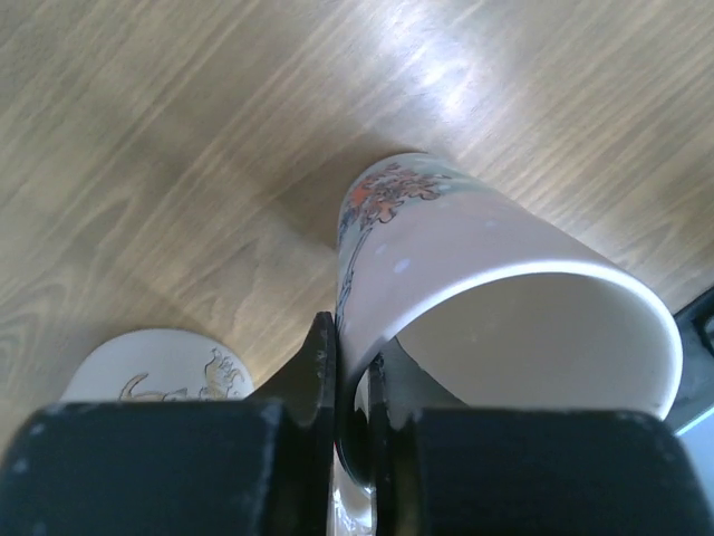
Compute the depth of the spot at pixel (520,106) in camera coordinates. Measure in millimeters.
About 220 mm from the camera.

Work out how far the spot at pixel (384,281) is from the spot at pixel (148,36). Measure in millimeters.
My estimate is 151 mm.

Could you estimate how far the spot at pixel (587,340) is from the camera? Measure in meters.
0.141 m.

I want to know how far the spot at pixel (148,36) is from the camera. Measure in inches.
It's about 7.0 in away.

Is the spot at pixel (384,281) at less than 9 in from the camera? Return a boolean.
true

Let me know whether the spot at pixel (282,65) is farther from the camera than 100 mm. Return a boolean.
true

